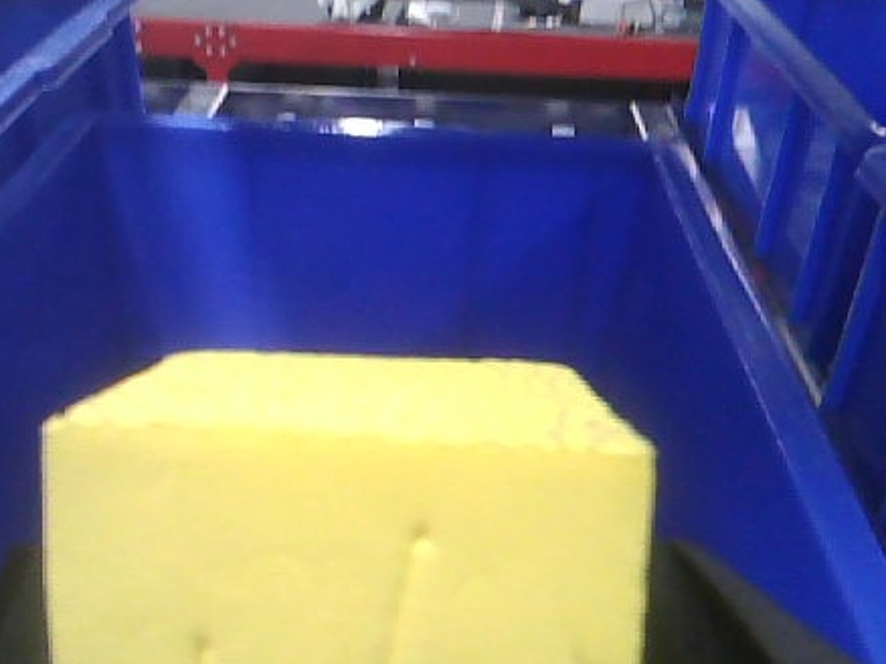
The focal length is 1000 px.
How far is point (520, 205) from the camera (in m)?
0.60
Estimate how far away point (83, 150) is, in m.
0.58
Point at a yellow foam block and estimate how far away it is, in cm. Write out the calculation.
Position in the image: (346, 579)
Edge pixels: (49, 605), (644, 605)
Apparent size = 644 - 49 = 595 px
Actual size ~ 5.1 cm
Depth = focal length * actual size / apparent size = 1000 * 5.1 / 595 = 8.6 cm
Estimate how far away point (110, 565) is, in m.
0.09
